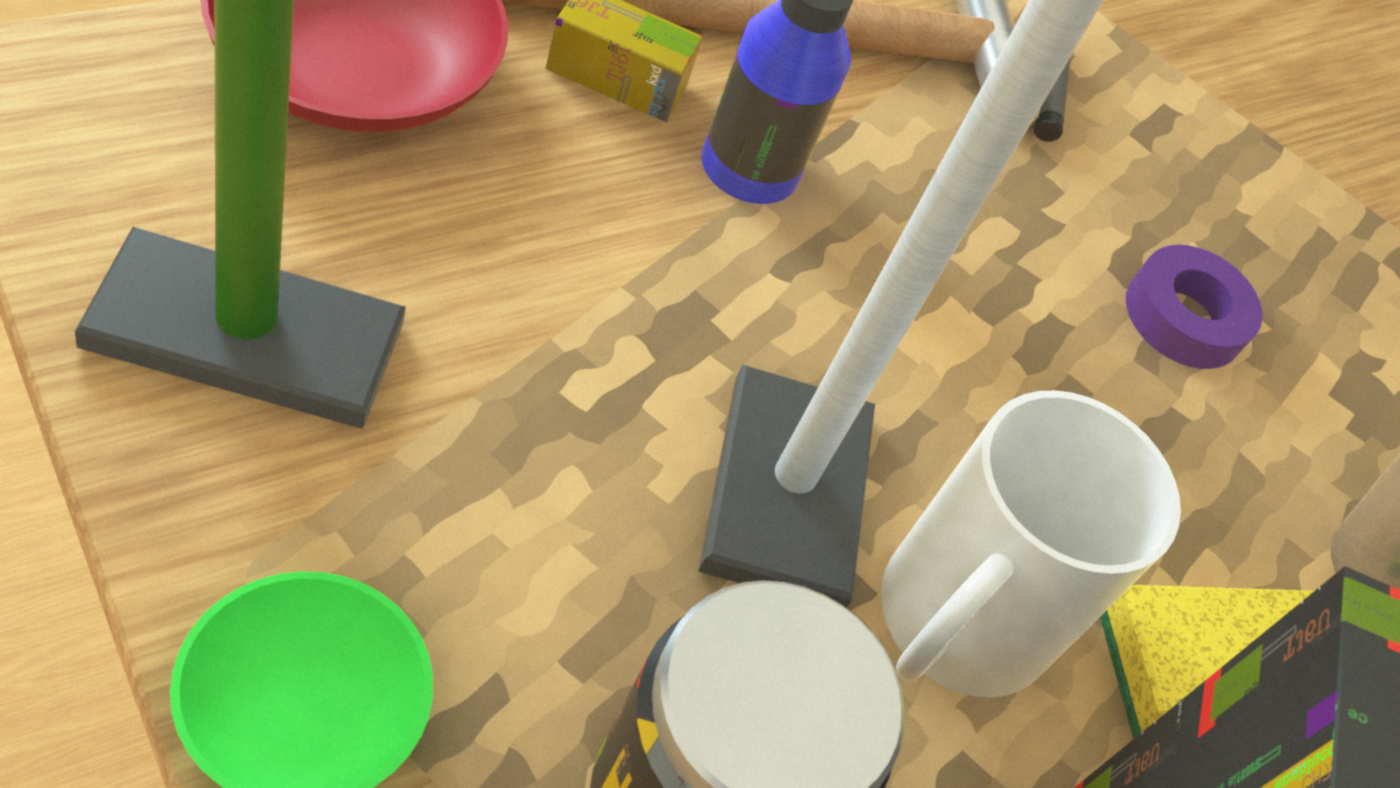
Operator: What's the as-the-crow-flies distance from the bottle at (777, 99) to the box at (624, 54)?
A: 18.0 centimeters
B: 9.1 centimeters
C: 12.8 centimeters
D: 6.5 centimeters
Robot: B
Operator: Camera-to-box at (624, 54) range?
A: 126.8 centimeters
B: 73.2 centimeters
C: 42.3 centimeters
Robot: B
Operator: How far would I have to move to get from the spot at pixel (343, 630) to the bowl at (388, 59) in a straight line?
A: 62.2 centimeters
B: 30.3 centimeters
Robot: B
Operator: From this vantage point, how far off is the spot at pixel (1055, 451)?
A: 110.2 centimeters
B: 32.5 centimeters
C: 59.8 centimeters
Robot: C
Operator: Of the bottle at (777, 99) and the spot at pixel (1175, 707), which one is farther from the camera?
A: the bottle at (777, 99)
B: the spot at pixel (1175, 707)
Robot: A
